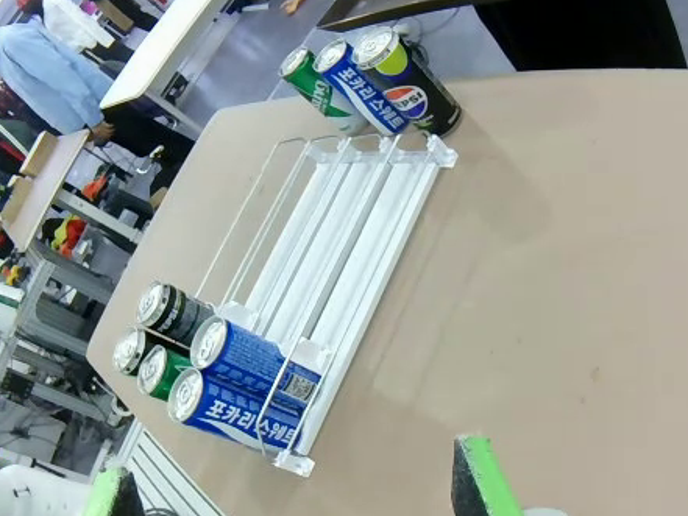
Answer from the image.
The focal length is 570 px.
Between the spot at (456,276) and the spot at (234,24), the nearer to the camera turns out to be the spot at (456,276).
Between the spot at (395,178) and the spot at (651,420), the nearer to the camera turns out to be the spot at (651,420).
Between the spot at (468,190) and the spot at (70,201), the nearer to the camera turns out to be the spot at (468,190).
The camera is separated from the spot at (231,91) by 375.5 centimetres.
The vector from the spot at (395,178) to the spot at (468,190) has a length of 10.7 centimetres.
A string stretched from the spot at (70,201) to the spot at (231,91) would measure 168.6 centimetres.
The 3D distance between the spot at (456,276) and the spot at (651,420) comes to 23.6 centimetres.
